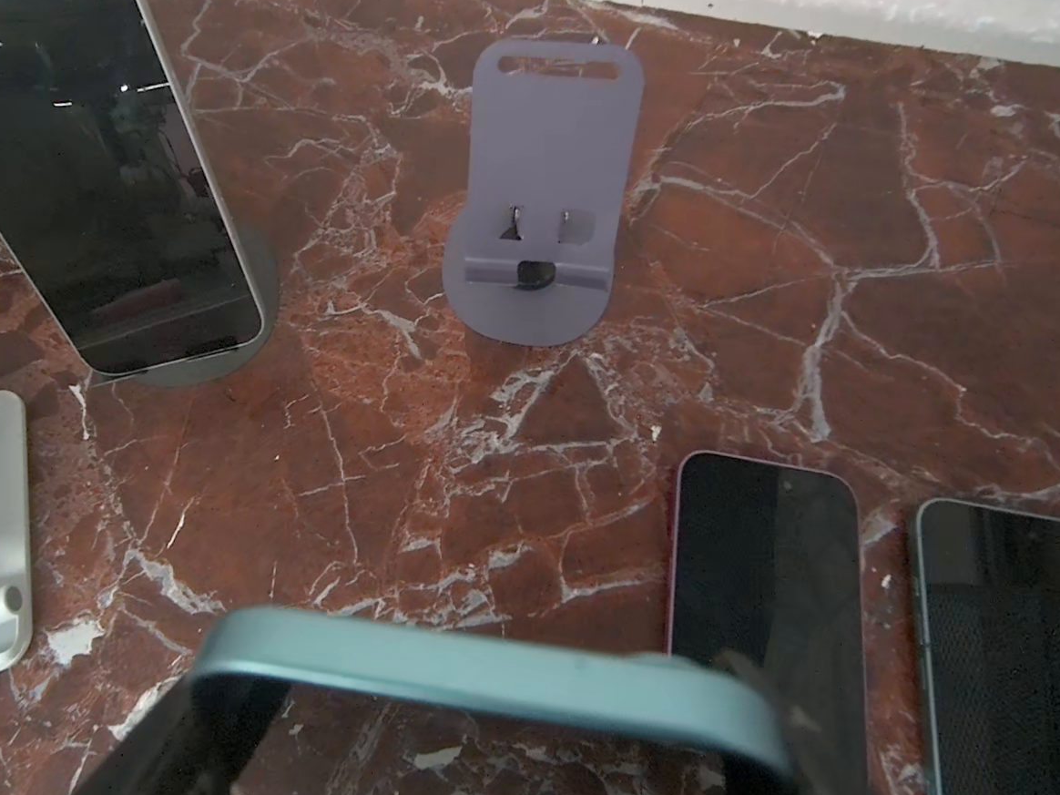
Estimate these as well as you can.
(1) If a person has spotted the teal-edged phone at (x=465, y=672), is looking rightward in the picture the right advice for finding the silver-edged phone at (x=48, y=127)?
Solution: No
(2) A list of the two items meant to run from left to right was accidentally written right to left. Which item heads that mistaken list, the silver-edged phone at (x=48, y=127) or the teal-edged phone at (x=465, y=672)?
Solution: The teal-edged phone
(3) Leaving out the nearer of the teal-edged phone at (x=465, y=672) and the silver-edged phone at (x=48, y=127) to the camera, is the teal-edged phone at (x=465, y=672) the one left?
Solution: No
